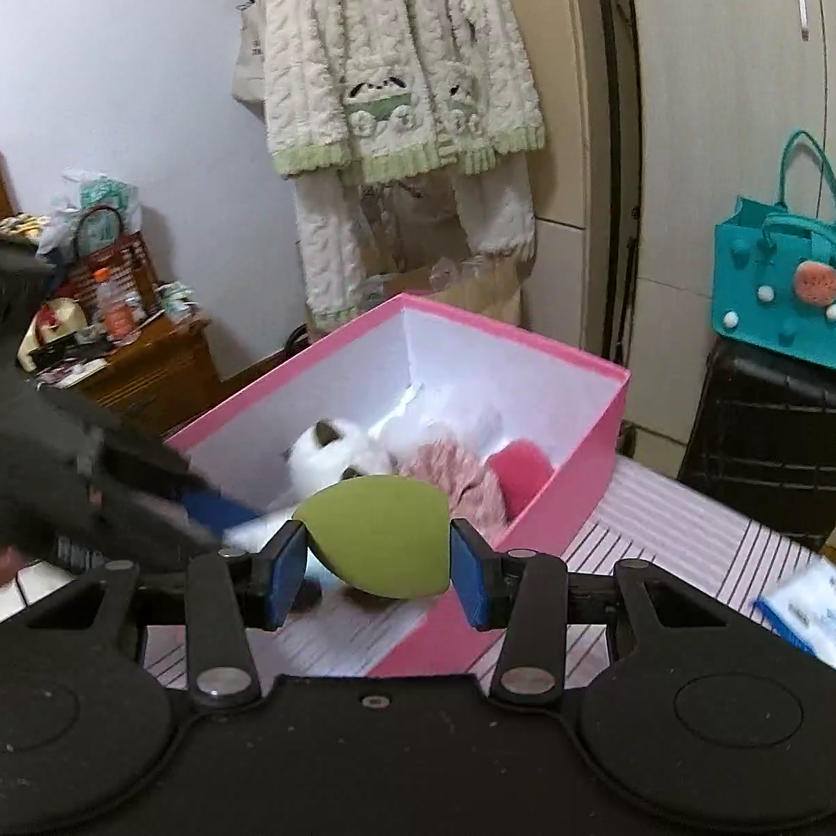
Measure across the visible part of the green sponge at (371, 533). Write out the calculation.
Real span: about 3.5 cm
Edges: (370, 592), (372, 476)
Apparent span = sqrt((372 - 370)^2 + (592 - 476)^2) = 116 px
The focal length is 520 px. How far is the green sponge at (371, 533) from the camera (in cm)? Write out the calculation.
Depth = focal length * real span / apparent span = 520 * 3.5 / 116 = 15.7 cm
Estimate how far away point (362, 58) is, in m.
0.72
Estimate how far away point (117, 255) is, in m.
1.09
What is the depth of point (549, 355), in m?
0.34
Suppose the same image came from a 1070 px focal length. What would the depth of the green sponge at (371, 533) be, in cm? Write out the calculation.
Depth = focal length * real span / apparent span = 1070 * 3.5 / 116 = 32.3 cm
